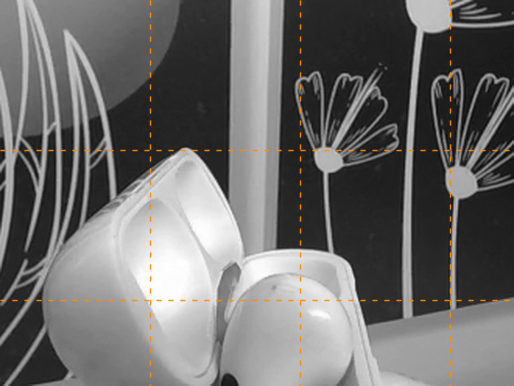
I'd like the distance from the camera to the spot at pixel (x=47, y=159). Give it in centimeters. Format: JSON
{"answer_cm": 44.7}

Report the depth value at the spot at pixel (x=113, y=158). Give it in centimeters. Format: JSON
{"answer_cm": 46.4}

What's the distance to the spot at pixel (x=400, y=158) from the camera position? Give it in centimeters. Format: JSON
{"answer_cm": 55.6}

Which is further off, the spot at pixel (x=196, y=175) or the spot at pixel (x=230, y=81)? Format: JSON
{"answer": "spot at pixel (x=230, y=81)"}

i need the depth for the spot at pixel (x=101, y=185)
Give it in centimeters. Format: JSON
{"answer_cm": 46.6}

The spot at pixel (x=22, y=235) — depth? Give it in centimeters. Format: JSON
{"answer_cm": 45.5}

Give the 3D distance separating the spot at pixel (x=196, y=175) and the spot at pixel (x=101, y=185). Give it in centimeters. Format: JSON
{"answer_cm": 37.5}

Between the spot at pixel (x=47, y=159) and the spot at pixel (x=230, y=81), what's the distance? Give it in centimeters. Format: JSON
{"answer_cm": 14.7}

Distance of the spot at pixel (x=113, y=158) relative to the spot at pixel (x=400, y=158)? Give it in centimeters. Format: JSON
{"answer_cm": 25.6}

